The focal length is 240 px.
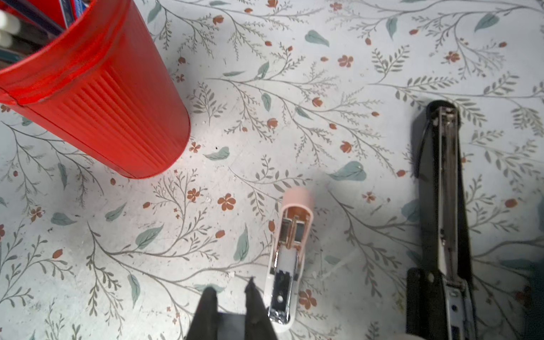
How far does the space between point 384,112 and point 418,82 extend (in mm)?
50

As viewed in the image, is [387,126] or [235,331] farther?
[387,126]

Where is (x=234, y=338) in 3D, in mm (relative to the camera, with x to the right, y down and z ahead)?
(-13, 50, 76)

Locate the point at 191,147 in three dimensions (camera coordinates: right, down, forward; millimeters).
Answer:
(-90, -23, 251)

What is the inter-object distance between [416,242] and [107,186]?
0.302 meters

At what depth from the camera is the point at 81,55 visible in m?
0.115

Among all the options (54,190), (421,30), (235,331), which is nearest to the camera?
(235,331)

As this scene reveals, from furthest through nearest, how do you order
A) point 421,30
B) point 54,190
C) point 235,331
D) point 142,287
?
point 421,30 → point 54,190 → point 142,287 → point 235,331

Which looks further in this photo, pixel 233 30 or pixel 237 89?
pixel 233 30

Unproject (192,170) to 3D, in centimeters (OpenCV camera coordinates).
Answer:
(-8.6, 0.0, 24.3)

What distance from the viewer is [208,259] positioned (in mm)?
216

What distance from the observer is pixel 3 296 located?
197mm

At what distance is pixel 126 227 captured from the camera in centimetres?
22.2

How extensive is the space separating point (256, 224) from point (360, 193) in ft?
0.329

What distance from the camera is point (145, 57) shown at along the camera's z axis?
15.8cm

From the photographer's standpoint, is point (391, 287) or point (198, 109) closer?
point (391, 287)

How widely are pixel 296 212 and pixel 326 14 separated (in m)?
0.258

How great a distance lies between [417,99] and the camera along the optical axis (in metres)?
0.272

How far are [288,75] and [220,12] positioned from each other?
0.445ft

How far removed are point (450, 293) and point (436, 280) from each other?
0.034ft

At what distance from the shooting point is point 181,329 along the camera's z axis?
0.648 ft

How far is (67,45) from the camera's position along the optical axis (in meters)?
0.107

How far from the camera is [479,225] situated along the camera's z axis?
233 millimetres
